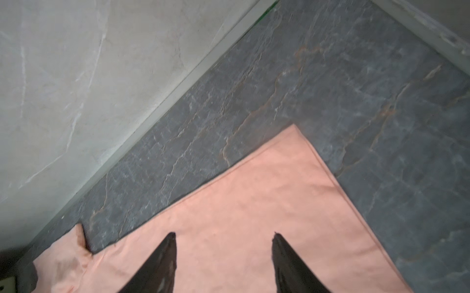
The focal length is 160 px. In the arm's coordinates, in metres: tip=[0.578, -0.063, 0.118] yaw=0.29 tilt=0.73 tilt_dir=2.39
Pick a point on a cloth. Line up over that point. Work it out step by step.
Cloth: pixel (279, 192)
Spot straight below the gripper: (259, 206)
Gap right in the image ~ 0.022 m
Gap up in the image ~ 0.015 m
Image right, in the arm's axes = (cos(yaw), sin(yaw)) = (cos(0.29), sin(0.29)) = (0.958, 0.286)
Image up, in the arm's axes = (-sin(yaw), cos(yaw)) = (-0.286, 0.958)
Move = gap right * image right + gap up * image up = 0.022 * (0.958, 0.286) + 0.015 * (-0.286, 0.958) = (0.017, 0.021) m
New position = tip + move = (0.578, -0.063) + (0.017, 0.021) = (0.595, -0.042) m
Length of the move = sqrt(0.017**2 + 0.021**2) = 0.027 m
Lined up already (within 0.02 m)? 0.027 >= 0.02, so no
